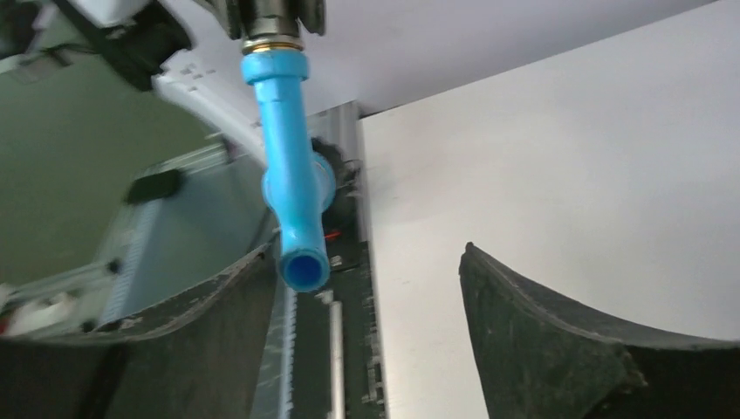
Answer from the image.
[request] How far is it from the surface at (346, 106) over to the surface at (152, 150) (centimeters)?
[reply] Approximately 62.3 centimeters.
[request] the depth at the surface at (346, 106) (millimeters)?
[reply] Approximately 808 millimeters.
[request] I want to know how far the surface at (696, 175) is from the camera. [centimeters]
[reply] Approximately 46.6 centimeters.
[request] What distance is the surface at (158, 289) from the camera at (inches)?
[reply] Approximately 25.7 inches.
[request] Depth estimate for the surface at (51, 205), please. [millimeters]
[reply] Approximately 1254 millimeters.
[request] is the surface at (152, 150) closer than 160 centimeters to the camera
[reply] Yes.
